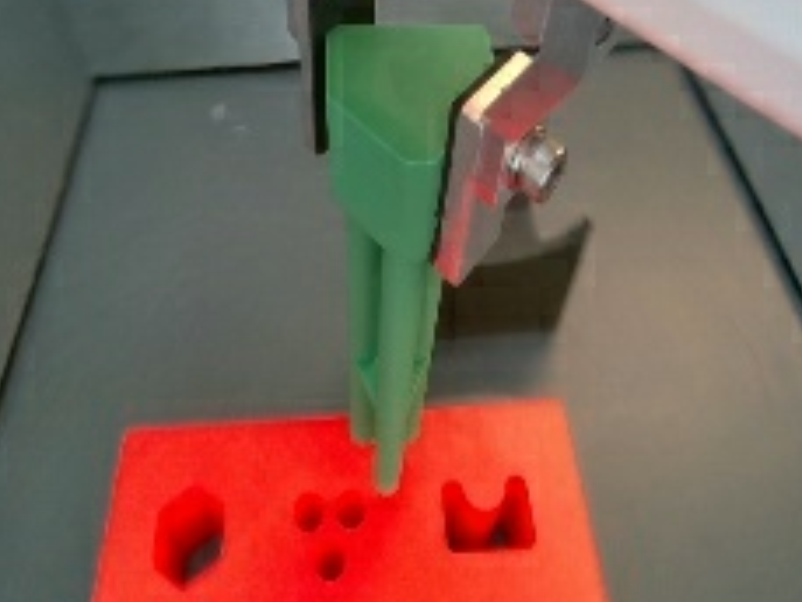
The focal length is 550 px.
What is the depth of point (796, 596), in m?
0.284
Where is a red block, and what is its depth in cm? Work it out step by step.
Location: (253, 579)
Edge pixels: (103, 568), (597, 568)
Apparent size = 597 - 103 = 494 px
Real size ~ 22.6 cm
Depth = focal length * real size / apparent size = 550 * 22.6 / 494 = 25.2 cm
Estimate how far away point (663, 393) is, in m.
0.341
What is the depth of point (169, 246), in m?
0.409
